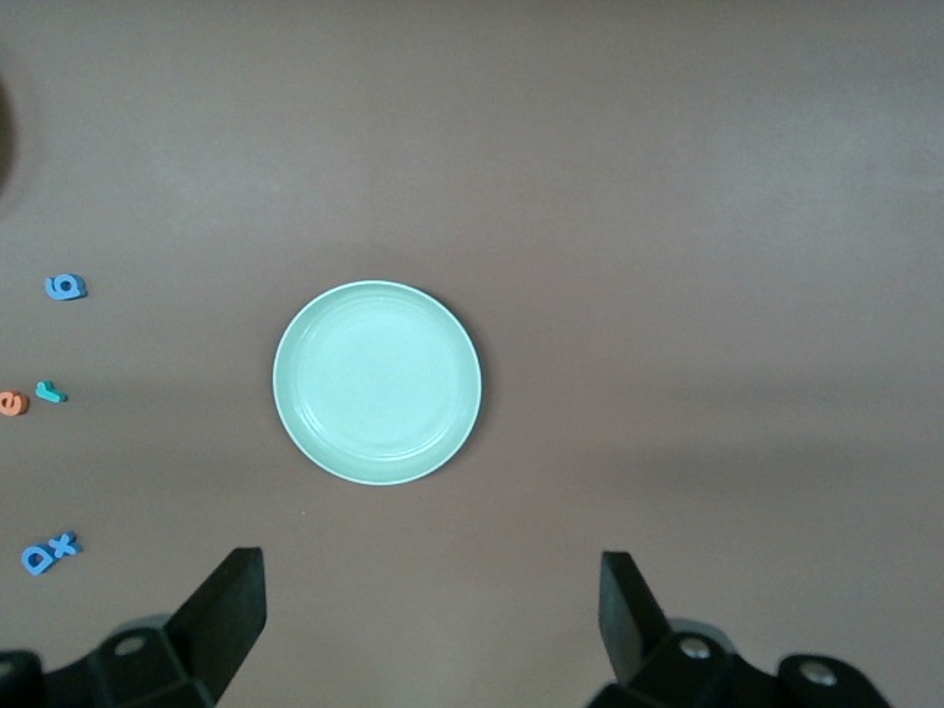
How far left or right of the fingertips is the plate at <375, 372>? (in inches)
Left 3.3in
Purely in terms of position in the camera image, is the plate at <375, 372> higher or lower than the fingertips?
Higher
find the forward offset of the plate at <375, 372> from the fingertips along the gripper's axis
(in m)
0.399m
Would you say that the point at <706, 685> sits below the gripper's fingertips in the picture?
Yes
